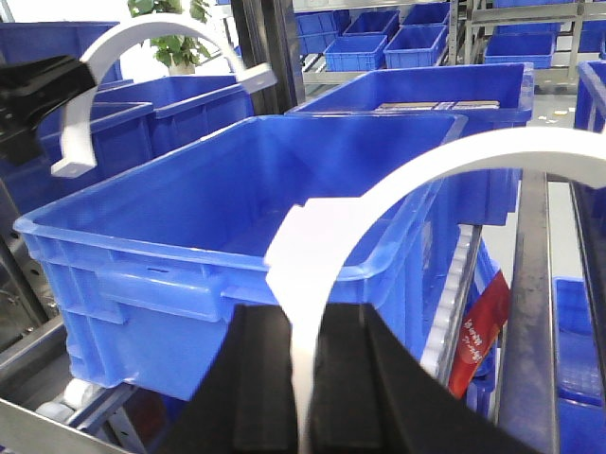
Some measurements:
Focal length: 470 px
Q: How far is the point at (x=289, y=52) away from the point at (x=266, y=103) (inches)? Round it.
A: ~5 inches
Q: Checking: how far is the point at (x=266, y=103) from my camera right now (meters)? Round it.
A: ~1.01 meters
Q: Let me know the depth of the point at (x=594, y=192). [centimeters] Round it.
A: ~68 centimeters
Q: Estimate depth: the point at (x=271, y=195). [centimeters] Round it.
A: ~76 centimeters
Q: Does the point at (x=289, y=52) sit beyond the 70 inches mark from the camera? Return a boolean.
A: False
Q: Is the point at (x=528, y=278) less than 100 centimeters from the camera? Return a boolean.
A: True
